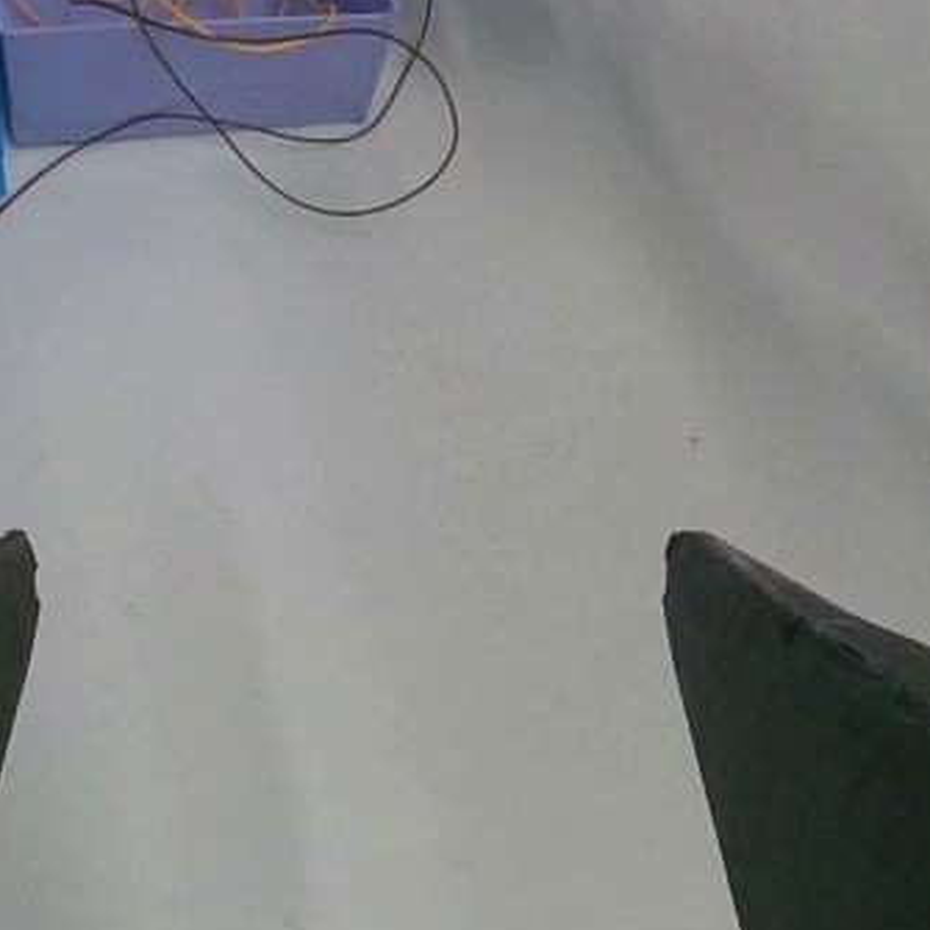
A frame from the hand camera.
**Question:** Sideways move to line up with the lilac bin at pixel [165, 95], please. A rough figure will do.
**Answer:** 8 centimeters left

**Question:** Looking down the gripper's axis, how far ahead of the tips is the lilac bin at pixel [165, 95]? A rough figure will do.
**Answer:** approximately 33 centimeters

